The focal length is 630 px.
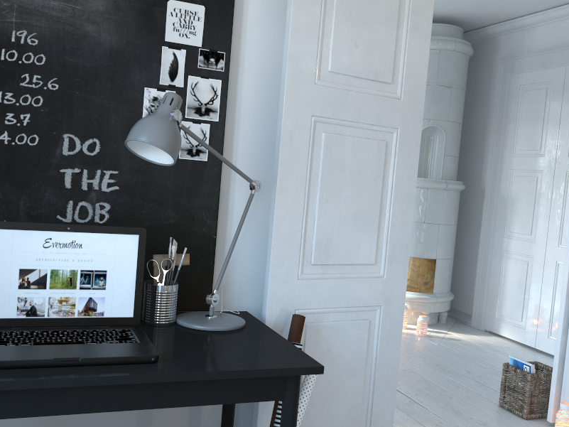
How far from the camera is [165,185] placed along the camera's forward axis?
221 cm

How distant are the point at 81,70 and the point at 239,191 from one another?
2.28 feet

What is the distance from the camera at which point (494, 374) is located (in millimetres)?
4406

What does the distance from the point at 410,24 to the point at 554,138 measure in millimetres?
3109

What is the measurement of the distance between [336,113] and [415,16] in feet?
1.79

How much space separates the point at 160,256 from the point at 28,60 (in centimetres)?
75

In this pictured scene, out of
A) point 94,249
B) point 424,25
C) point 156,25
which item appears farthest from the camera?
point 424,25

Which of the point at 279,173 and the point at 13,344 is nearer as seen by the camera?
the point at 13,344

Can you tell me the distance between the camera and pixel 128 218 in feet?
7.14

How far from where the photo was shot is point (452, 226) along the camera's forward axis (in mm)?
5728

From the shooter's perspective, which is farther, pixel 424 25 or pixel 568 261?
pixel 568 261

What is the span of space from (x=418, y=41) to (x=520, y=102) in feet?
11.0

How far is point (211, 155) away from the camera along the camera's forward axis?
2268 mm

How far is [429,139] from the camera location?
5741 mm

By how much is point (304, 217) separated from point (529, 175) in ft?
11.9

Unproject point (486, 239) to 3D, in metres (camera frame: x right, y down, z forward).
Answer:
(1.86, 0.24, 5.76)

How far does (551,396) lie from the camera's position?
3.48 metres

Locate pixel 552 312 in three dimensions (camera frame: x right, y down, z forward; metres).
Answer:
(2.15, 0.80, 5.01)

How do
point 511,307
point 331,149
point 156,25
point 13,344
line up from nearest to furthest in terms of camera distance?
1. point 13,344
2. point 156,25
3. point 331,149
4. point 511,307

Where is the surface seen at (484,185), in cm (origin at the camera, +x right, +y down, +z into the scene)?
(189, -27, 592)

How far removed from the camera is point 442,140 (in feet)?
18.6

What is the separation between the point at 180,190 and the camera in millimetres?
2239

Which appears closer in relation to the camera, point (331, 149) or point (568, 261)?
point (331, 149)
